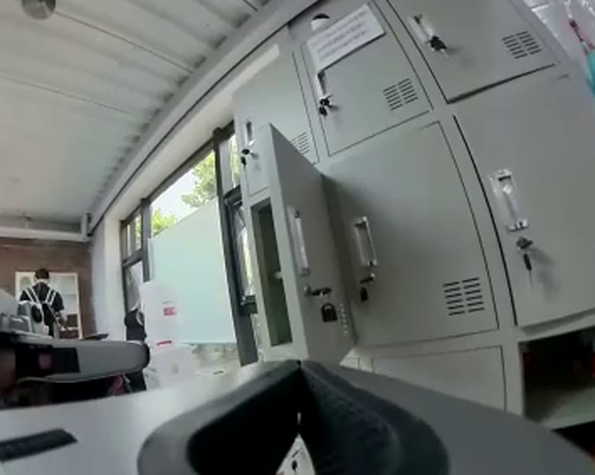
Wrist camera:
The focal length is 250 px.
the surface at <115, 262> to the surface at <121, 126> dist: 2.2 m
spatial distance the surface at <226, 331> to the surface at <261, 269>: 1.5 m
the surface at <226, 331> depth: 2.0 m
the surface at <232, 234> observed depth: 1.9 m
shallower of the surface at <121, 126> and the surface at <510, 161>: the surface at <510, 161>
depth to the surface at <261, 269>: 0.7 m
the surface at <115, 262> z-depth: 3.3 m
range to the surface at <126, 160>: 2.5 m
